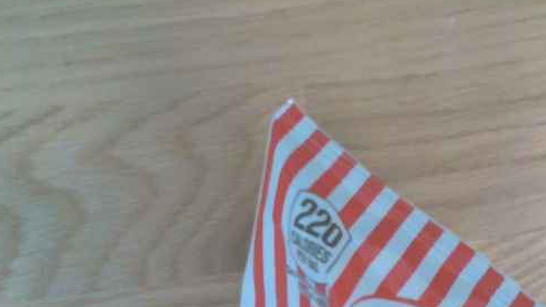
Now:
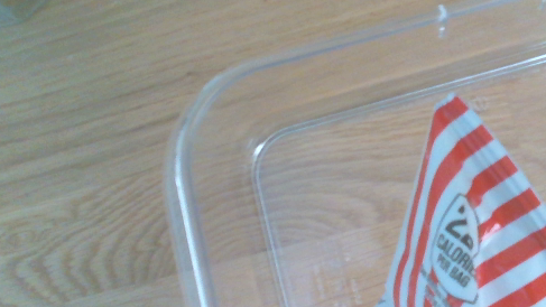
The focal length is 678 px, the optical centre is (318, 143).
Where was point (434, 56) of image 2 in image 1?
out of view
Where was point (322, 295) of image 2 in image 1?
out of view
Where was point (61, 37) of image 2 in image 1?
out of view
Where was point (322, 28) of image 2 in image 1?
out of view
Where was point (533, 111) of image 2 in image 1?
out of view
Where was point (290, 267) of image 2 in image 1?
out of view
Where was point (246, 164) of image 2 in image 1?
out of view
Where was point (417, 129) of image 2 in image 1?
out of view
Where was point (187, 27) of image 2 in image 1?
out of view
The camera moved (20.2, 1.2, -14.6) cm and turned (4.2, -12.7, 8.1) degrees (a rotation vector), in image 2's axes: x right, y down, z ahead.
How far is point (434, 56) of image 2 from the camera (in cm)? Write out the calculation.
Same point in image 1: out of view, so can't triangulate
Depth by eye ≈ 32.7 cm
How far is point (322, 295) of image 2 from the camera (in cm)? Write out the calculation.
Same point in image 1: out of view, so can't triangulate
Depth by eye ≈ 31.9 cm
